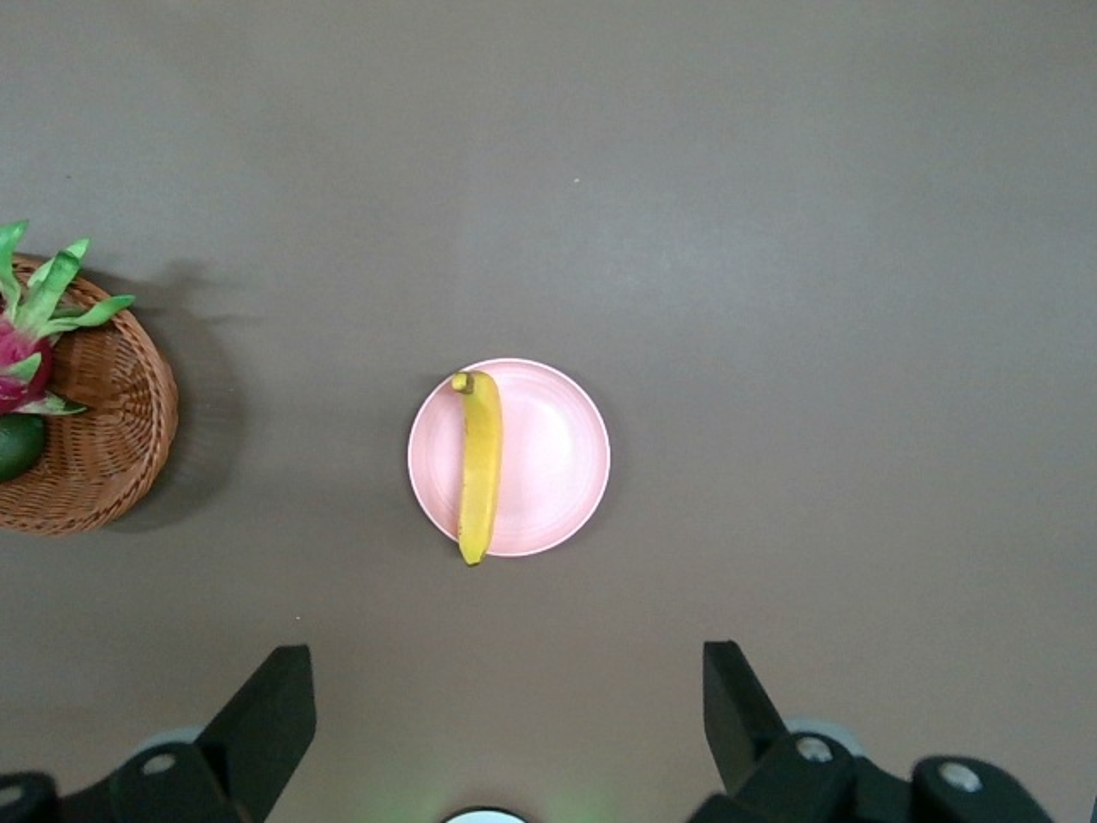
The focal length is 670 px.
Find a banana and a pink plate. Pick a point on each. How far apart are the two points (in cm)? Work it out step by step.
Banana: at (477, 386), depth ≈ 60.4 cm
Pink plate: at (554, 429), depth ≈ 66.2 cm
Difference in the image plane ≈ 8.1 cm
Depth difference = 66.2 - 60.4 = 5.8 cm
Straight-line distance = √(difference in the image plane² + depth difference²) = √(8.1² + 5.8²) = 10.0 cm
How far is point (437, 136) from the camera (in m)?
0.629
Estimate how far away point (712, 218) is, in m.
0.645
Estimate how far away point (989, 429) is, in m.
0.679
